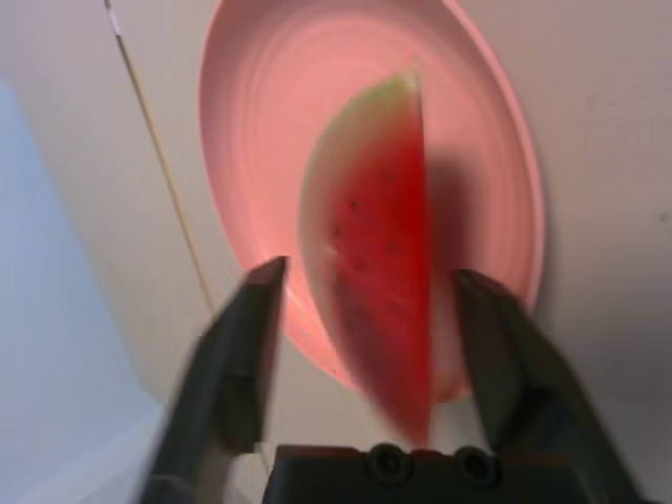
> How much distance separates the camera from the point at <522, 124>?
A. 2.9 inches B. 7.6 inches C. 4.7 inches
C. 4.7 inches
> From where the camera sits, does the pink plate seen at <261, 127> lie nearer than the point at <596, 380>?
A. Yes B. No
B. No
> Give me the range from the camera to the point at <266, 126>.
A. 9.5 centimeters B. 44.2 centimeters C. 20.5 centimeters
C. 20.5 centimeters
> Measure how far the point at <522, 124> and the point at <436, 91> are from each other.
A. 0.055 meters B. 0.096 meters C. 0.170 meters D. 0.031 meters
D. 0.031 meters
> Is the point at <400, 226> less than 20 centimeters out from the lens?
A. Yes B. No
A. Yes
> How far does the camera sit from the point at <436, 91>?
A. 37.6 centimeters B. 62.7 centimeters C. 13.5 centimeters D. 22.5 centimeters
C. 13.5 centimeters
